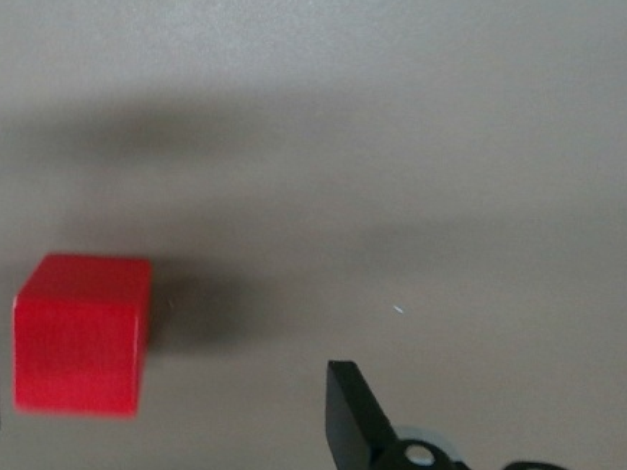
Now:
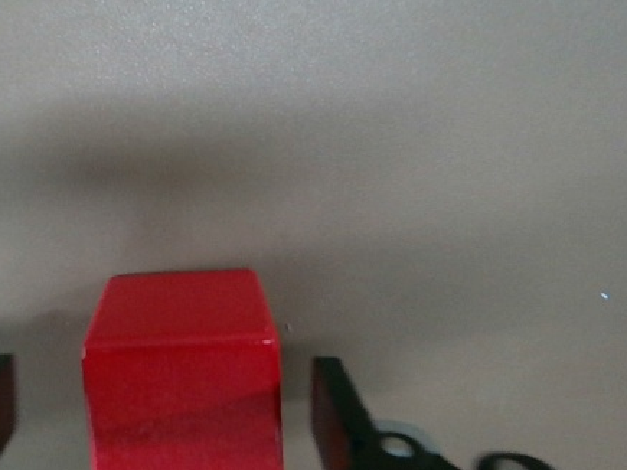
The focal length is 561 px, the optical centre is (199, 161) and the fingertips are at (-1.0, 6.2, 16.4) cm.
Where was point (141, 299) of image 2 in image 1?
[63, 272]
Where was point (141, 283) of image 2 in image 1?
[66, 260]
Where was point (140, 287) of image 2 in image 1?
[64, 263]
